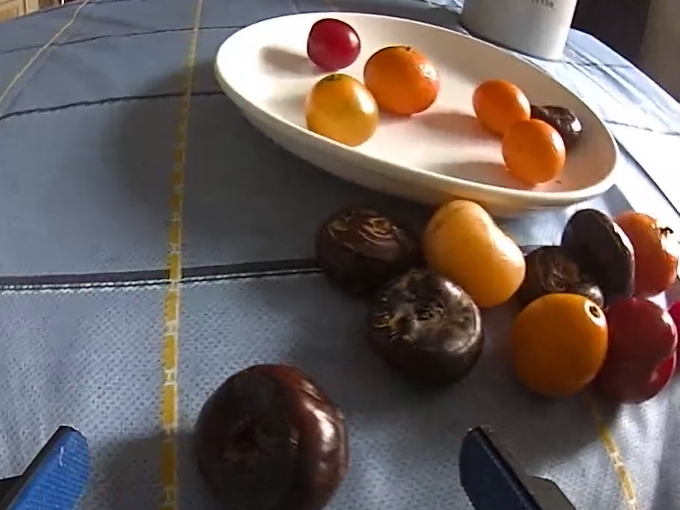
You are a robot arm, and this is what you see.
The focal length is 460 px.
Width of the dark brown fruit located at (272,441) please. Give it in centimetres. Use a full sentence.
The dark brown fruit located at (272,441) is approximately 3.9cm in width.
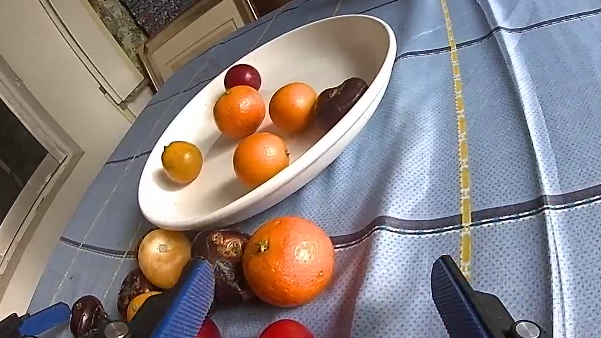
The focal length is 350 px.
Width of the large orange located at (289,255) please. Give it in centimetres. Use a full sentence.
The large orange located at (289,255) is approximately 4.4cm in width.
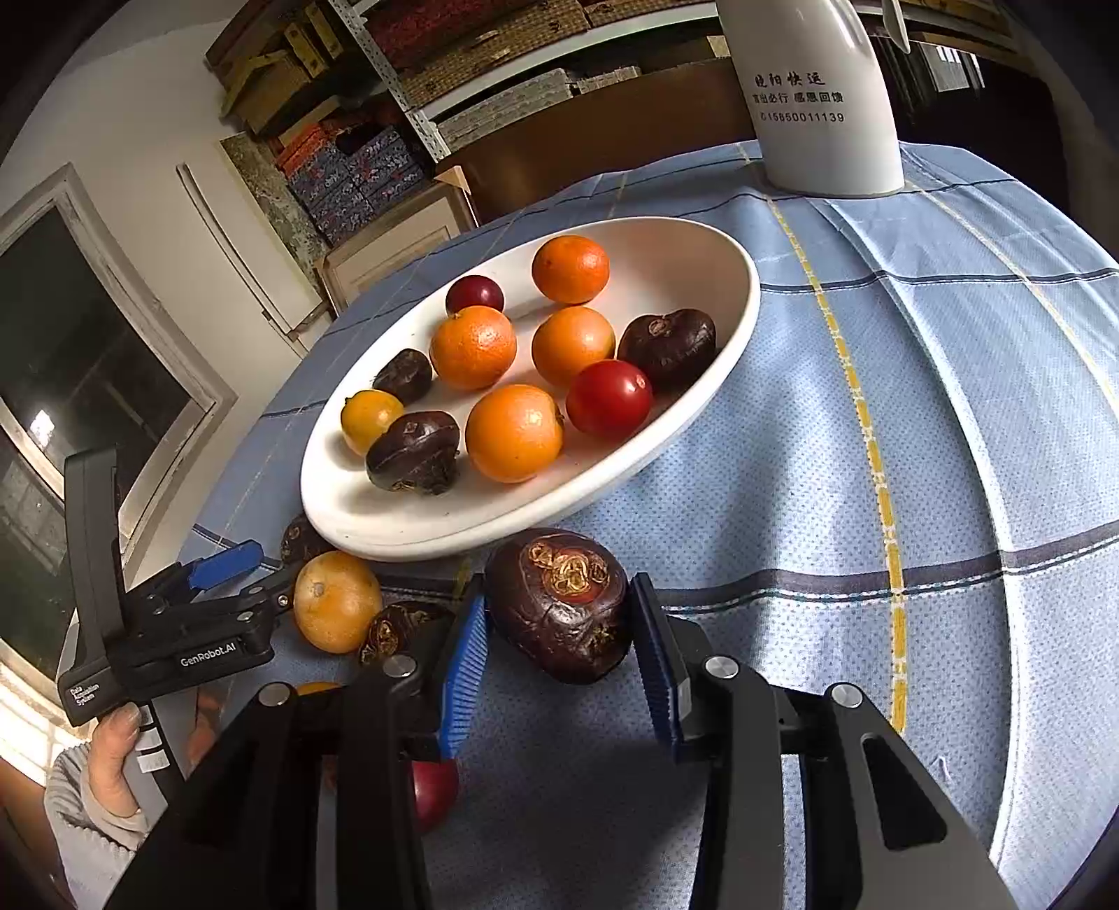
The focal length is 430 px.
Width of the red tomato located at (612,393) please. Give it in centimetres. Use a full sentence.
The red tomato located at (612,393) is approximately 2.9cm in width.
